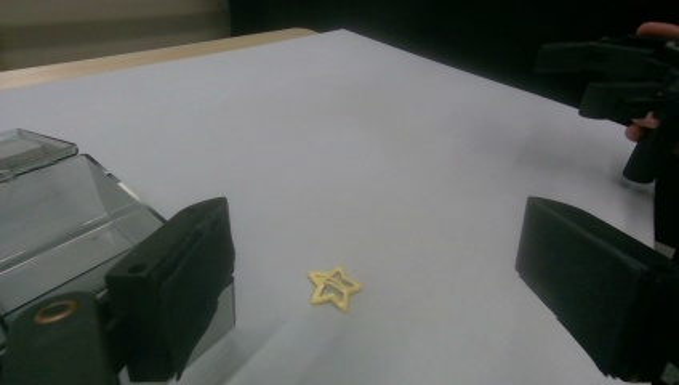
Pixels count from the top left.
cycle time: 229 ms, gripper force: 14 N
In three-dimensional space, how far apart are the spot at 196,18 and the star at 333,287? Tell me briefly. -> My estimate is 160.1cm.
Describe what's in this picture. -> A small yellow star outline lies on a white tabletop between two dark gripper fingers, with a clear plastic container on the left and part of another dark device with a hand at the right edge.
Say the depth of the spot at 402,244. Tell me briefly. -> The camera is 22.7cm from the spot at 402,244.
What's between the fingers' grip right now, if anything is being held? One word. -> Nothing
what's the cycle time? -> The cycle time is 229 ms.
Depth of the star at 333,287 from the viewer? Tell me briefly. -> The star at 333,287 sits about 19.3cm away.
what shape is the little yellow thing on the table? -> It's a five-pointed star with an open middle.
